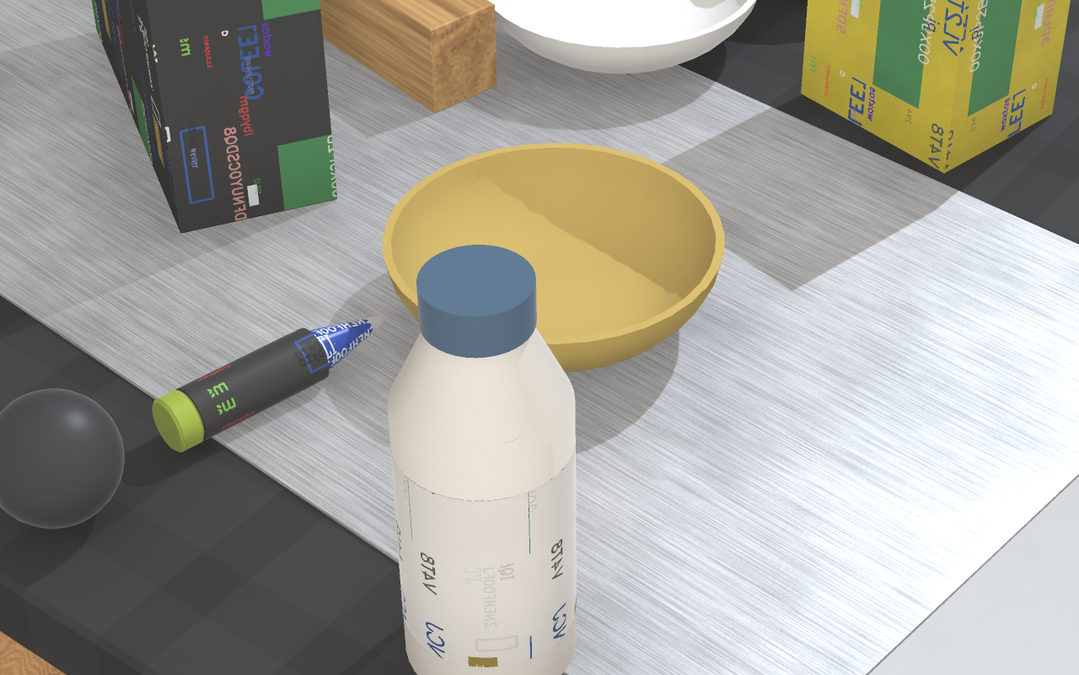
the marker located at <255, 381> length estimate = 87 millimetres
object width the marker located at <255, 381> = 19 millimetres
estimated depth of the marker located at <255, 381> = 678 millimetres
